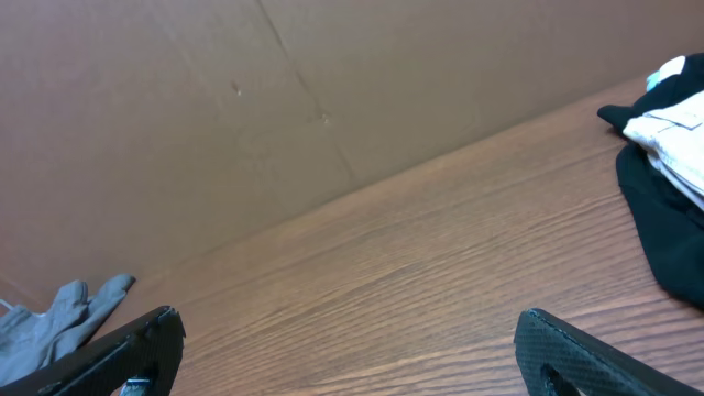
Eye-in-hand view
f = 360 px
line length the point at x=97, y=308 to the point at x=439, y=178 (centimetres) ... 70.0
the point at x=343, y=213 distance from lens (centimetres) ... 59.5
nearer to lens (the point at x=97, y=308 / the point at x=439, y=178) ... point at x=439, y=178
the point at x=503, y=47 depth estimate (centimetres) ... 54.0
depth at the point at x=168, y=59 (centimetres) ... 55.5
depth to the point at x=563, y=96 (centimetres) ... 57.1
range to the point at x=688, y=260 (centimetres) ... 24.5
